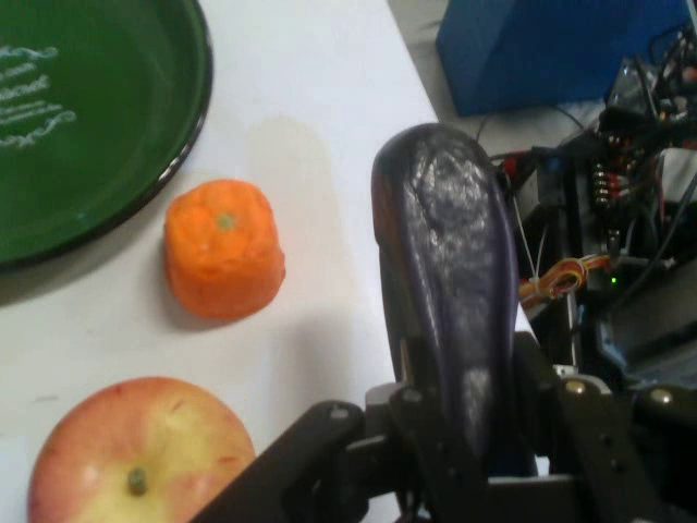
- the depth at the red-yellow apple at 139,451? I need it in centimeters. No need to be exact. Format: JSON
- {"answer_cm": 23}
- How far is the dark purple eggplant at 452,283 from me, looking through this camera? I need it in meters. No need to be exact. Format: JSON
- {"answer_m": 0.17}
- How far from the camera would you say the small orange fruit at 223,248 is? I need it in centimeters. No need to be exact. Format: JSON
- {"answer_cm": 29}
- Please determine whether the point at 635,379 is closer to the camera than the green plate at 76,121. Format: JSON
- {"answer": false}
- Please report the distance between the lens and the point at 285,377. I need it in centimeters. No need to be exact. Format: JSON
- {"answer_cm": 32}
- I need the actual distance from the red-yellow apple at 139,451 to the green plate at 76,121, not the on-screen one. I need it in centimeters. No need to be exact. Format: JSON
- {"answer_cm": 20}
